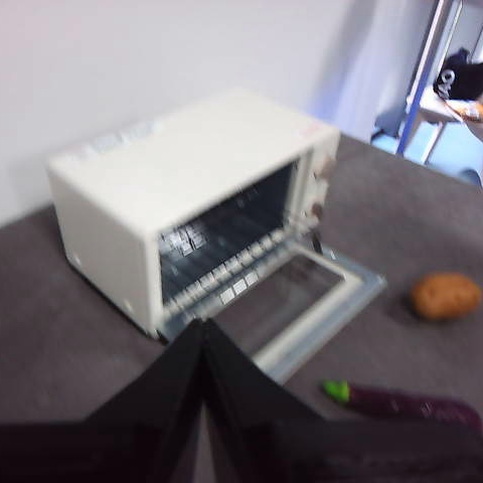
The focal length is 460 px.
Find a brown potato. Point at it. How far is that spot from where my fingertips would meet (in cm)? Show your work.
Where the fingertips would meet: pixel (205, 351), depth ≈ 12.3 cm
Brown potato: pixel (446, 296), depth ≈ 61.6 cm
Forward = object depth - fingertip depth = 61.6 - 12.3 = 49.3 cm
Right of the fingertips ≈ 32.6 cm
Down from the fingertips ≈ 4.3 cm
Straight-line distance = √(forward² + right² + down²) = √(49.3² + 32.6² + 4.3²) = 59.3 cm
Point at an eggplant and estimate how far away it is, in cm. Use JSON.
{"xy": [405, 404], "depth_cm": 51.5}
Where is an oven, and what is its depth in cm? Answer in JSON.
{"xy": [175, 171], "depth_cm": 55.9}
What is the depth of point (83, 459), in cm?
5.2
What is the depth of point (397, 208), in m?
0.847
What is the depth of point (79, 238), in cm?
60.9
